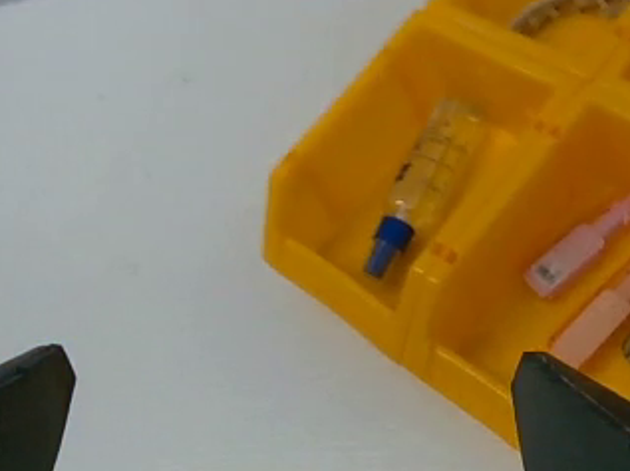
**Question:** Looking at this photo, what's the depth of the smooth white table at pixel (x=62, y=293)? Roughly is fine.
**Answer:** about 0.58 meters

**Question:** Any idea how far pixel (x=466, y=305) is from the smooth white table at pixel (x=62, y=293)? Roughly is fine.
**Answer:** about 0.31 meters

**Question:** Give the depth of pixel (x=352, y=420) relative to the camera. Roughly is fine.
**Answer:** about 0.46 meters

**Question:** Could you check which is nearer to the camera, pixel (x=334, y=140) or pixel (x=307, y=112)?
**Answer:** pixel (x=334, y=140)

**Question:** Which of pixel (x=209, y=336) and pixel (x=466, y=305) is the camera farther from?
**Answer:** pixel (x=209, y=336)

**Question:** distance from camera to pixel (x=138, y=460)? Roughly is fine.
**Answer:** about 0.50 meters

**Question:** Tell me the distance from the camera to pixel (x=477, y=434). Roughly is fine.
**Answer:** about 0.43 meters

**Question:** Please compute the straight-line distance between pixel (x=334, y=140) and pixel (x=352, y=420). Roughly is fine.
**Answer:** about 0.17 meters

